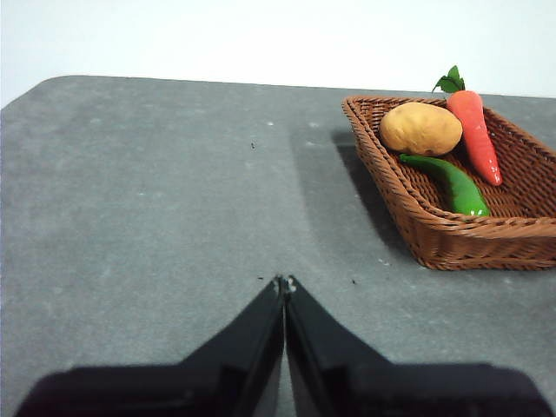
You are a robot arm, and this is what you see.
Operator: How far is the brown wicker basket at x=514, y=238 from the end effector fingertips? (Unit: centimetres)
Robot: Looks like 21.2 centimetres.
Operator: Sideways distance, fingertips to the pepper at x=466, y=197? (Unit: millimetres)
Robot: About 158 millimetres right, I think.
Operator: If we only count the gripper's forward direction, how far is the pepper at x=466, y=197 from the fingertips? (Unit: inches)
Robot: 8.4 inches.
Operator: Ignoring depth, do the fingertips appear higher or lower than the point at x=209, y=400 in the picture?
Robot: The fingertips are higher in the picture.
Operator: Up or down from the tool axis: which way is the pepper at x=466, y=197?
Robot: Shift down.
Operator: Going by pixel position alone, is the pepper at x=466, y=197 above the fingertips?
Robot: Yes.
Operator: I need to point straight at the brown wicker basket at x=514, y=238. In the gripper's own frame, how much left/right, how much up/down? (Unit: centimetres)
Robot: It's 15.8 centimetres right and 4.3 centimetres down.
